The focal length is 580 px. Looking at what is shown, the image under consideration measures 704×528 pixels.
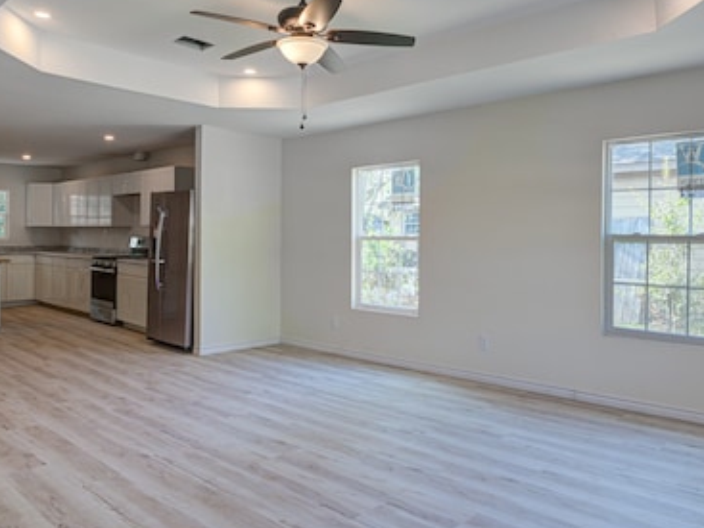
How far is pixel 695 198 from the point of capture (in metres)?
3.93

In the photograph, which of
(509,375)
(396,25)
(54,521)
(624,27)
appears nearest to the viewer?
(54,521)

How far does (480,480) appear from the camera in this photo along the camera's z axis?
3080 mm

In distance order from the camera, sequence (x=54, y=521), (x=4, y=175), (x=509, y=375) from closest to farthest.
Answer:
(x=54, y=521)
(x=509, y=375)
(x=4, y=175)

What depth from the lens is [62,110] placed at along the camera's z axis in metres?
5.52

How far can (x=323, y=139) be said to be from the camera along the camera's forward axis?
633 cm

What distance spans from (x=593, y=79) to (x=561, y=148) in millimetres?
588

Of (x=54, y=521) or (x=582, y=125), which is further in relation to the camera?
(x=582, y=125)

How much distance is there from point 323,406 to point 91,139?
495cm

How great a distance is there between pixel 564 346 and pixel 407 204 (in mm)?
2009

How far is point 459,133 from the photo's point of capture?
5120 millimetres

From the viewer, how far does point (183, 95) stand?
16.5ft

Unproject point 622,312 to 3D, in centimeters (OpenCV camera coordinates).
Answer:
(203, 35, 428)

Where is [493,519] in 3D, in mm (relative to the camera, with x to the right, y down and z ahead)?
(648, 1151, 2675)

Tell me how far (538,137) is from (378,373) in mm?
2540

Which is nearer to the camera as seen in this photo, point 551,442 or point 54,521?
point 54,521

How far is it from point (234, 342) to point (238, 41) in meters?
3.40

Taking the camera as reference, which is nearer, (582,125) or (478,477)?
(478,477)

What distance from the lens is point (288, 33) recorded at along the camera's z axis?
10.3 ft

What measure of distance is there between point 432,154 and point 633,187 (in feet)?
5.95

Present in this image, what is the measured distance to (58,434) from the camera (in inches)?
150

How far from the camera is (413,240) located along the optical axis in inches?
222

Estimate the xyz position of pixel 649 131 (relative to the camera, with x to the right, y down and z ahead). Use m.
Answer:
(2.15, -0.96, 4.05)
